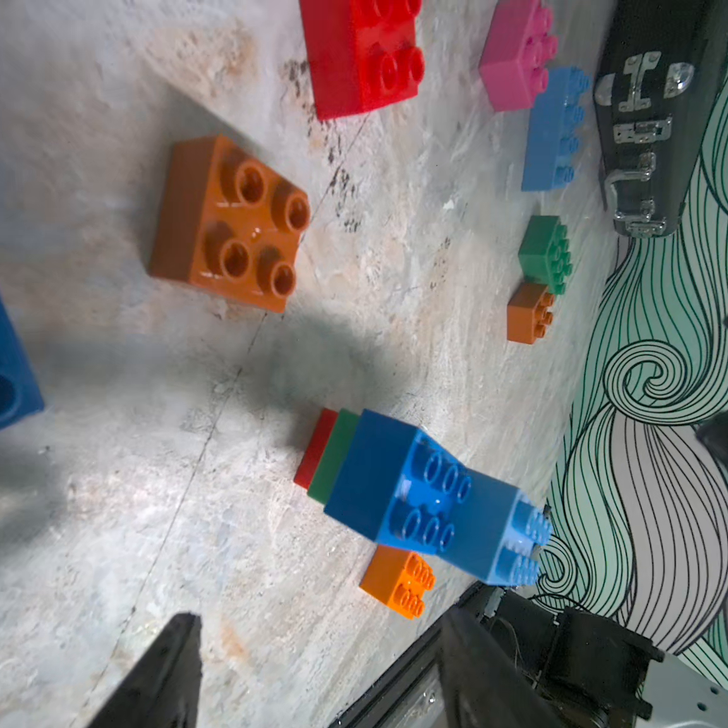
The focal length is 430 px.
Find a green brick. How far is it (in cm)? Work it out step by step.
Pixel: (545, 256)
Opposite edges: (538, 216), (549, 291)
Apparent span = √((549 - 538)² + (291 - 216)²) = 76 px
Physical span ≈ 5.4 cm
Depth = focal length × physical span / apparent span = 430 × 5.4 / 76 = 30.6 cm
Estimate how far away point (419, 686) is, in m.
0.368
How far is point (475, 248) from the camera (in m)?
0.259
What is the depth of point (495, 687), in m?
0.070
